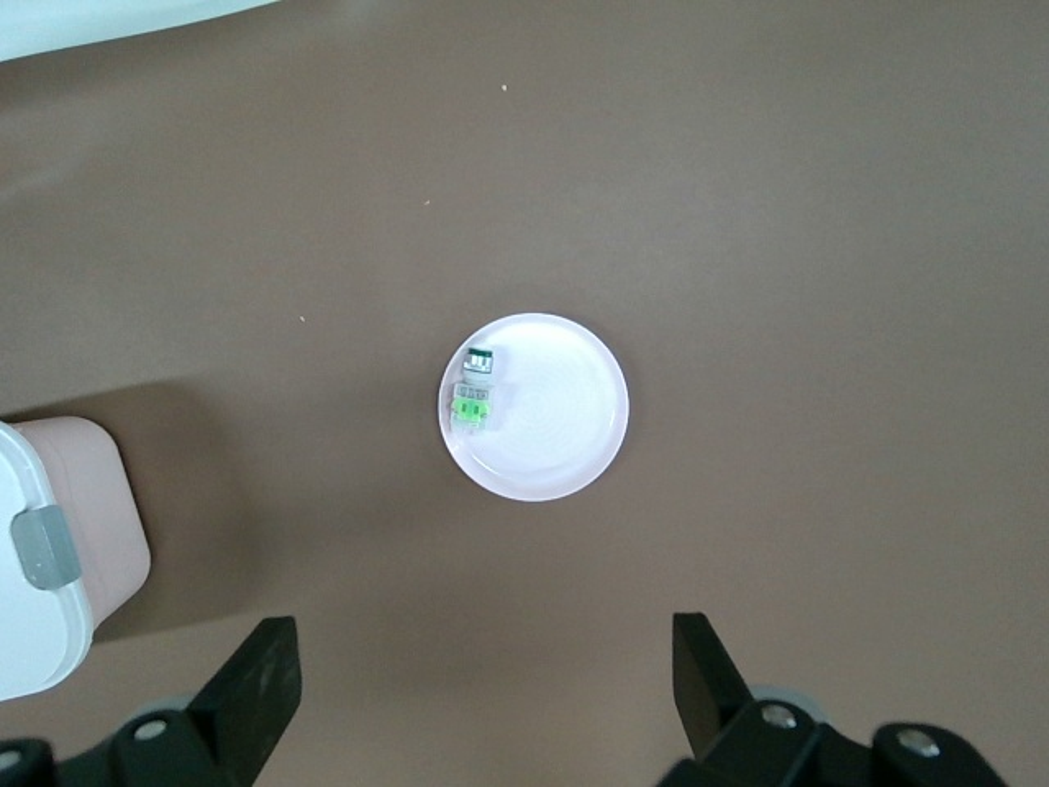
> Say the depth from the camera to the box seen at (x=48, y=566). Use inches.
20 in
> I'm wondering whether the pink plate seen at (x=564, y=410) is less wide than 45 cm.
yes
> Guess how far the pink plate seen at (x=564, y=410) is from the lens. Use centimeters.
63 cm
